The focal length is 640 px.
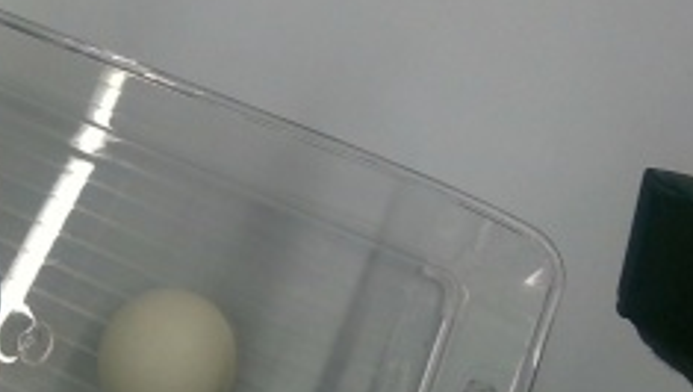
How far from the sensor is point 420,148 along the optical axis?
244mm

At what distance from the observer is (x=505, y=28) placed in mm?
256

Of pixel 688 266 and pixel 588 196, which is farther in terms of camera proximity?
pixel 588 196

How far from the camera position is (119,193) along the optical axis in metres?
0.23

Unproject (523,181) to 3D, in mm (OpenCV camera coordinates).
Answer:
(63, -6, 247)

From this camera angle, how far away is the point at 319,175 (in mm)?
237

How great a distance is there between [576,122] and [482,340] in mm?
89

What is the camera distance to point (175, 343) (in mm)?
190

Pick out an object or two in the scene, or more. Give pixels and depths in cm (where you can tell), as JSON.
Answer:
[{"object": "clear plastic box", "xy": [290, 140]}, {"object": "small white ball", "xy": [166, 358], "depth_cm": 18.9}]

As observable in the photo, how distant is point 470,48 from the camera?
0.25 meters

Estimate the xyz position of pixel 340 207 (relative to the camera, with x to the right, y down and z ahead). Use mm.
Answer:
(-3, 4, 236)

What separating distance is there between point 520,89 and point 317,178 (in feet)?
0.28

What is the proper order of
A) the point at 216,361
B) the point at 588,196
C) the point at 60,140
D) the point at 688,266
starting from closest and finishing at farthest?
the point at 688,266
the point at 216,361
the point at 60,140
the point at 588,196

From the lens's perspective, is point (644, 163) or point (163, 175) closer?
point (163, 175)

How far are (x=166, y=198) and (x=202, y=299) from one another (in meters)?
0.04

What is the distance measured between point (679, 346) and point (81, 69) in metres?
0.22

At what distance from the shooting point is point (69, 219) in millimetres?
221

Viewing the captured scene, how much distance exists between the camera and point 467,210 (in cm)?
24.1
